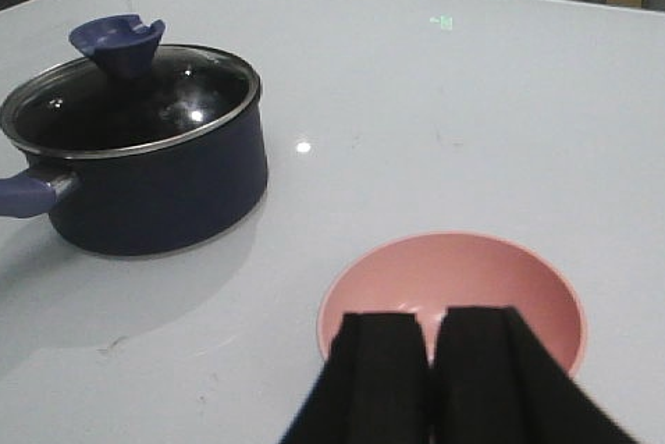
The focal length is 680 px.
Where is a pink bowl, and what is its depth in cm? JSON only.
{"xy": [420, 274], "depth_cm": 40.4}
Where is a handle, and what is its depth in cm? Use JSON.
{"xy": [27, 194], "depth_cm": 40.5}
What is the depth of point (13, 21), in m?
0.881
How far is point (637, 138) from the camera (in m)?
0.604
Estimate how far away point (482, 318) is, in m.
0.111
